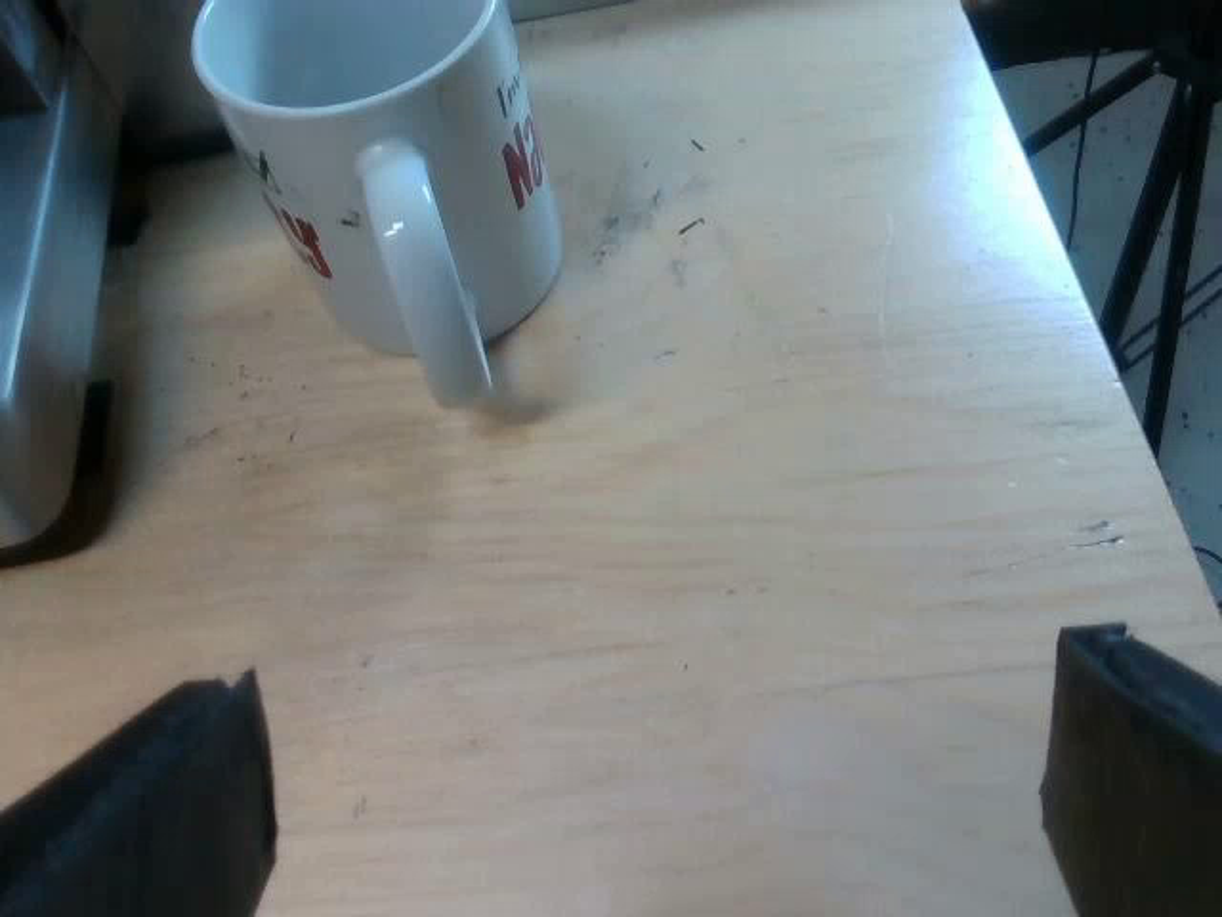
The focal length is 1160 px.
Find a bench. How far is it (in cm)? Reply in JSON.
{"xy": [764, 478], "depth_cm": 32.2}
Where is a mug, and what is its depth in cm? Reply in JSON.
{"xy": [382, 172], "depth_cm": 28.5}
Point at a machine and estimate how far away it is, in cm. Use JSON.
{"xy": [39, 287], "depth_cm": 33.2}
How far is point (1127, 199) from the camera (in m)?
1.353
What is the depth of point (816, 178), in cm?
38.2
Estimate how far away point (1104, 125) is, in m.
1.420
